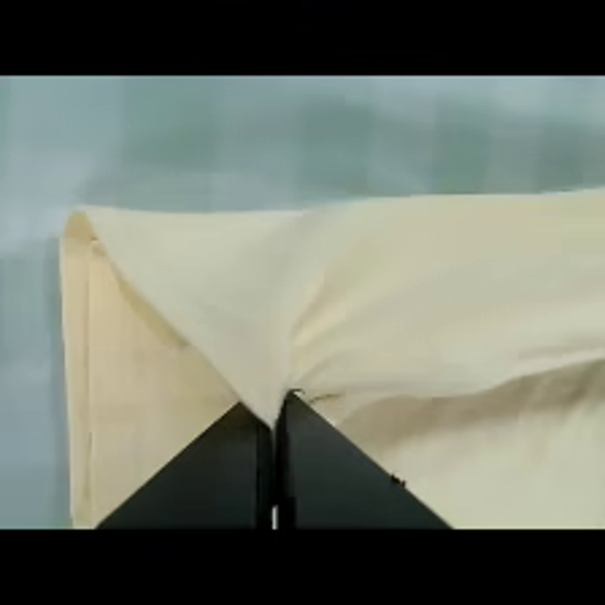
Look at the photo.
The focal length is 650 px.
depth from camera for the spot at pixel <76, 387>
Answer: 251mm
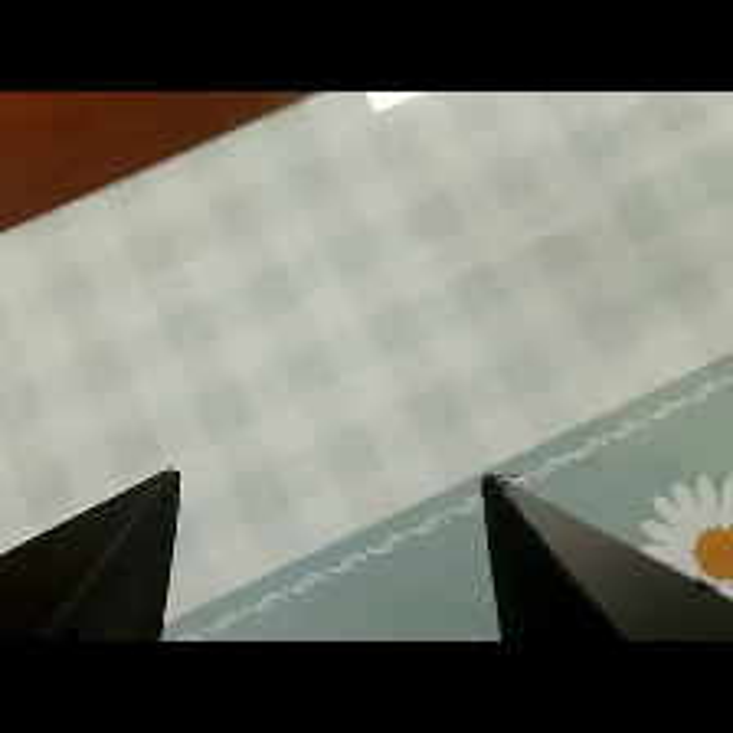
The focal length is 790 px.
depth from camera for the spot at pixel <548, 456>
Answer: 615mm
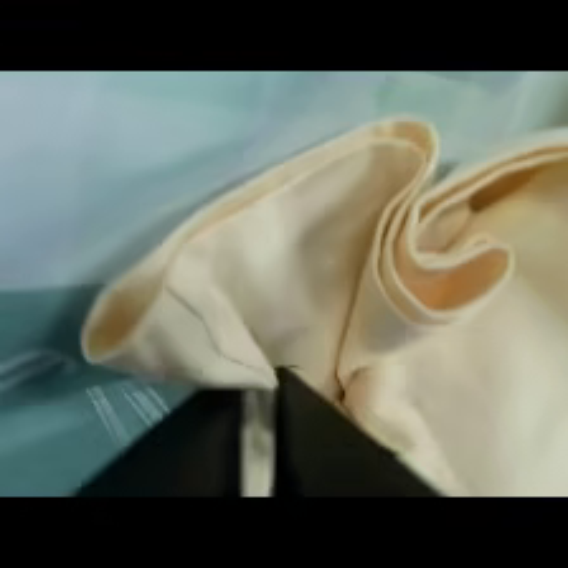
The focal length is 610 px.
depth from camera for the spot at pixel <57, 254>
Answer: 127mm
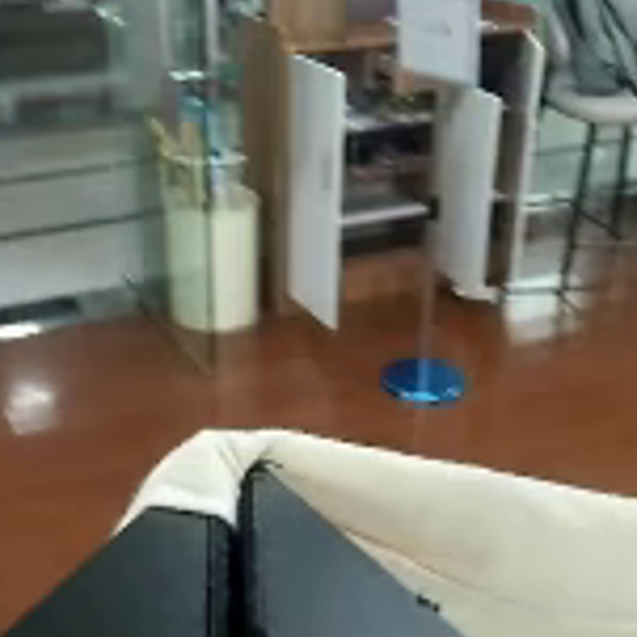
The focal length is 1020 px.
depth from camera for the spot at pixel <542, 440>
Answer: 2494mm
